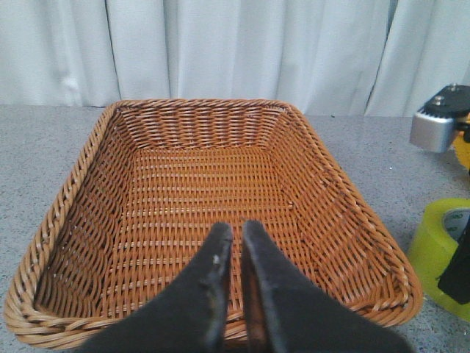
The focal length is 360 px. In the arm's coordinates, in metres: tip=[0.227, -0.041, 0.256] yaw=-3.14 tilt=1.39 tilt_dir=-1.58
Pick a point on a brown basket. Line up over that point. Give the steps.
Brown basket: at (169, 168)
Going straight down, the gripper lands at: (234, 264)
Error right in the image: about -0.061 m
Error up in the image: about 0.281 m
Image right, in the arm's axes = (cos(yaw), sin(yaw)) = (cos(-3.14), sin(-3.14)) = (-1.000, -0.002)
Image up, in the arm's axes = (-sin(yaw), cos(yaw)) = (0.002, -1.000)
Move = error right * image right + error up * image up = -0.061 * (-1.000, -0.002) + 0.281 * (0.002, -1.000) = (0.062, -0.281) m
New position = tip + move = (0.227, -0.041) + (0.062, -0.281) = (0.289, -0.322) m
Distance to move = sqrt(0.062^2 + (-0.281)^2) = 0.288 m
Lined up before moving (within 0.02 m)? 0.288 >= 0.02, so no
